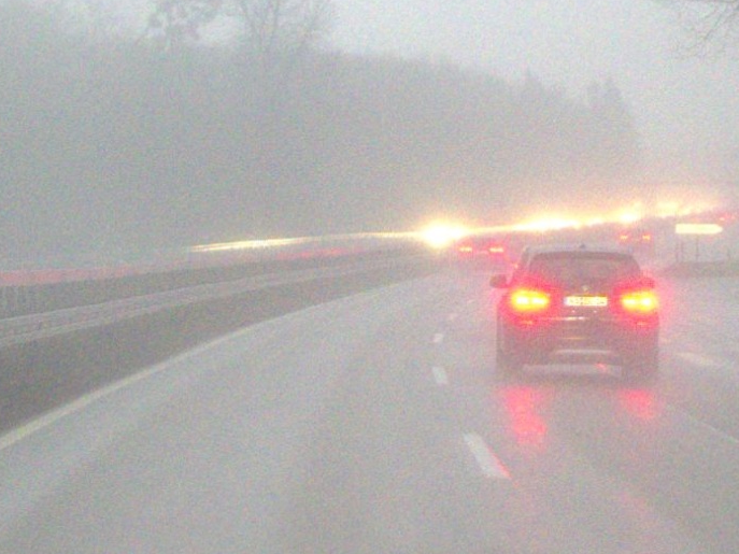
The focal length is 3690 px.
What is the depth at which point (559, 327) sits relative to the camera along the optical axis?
140 feet

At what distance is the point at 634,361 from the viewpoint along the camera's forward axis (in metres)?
42.9

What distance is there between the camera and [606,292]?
42792mm

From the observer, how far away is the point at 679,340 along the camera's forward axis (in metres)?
42.7

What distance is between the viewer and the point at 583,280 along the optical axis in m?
42.8

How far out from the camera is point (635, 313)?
42906 millimetres

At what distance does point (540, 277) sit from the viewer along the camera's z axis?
42930 mm

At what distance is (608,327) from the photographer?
140 ft
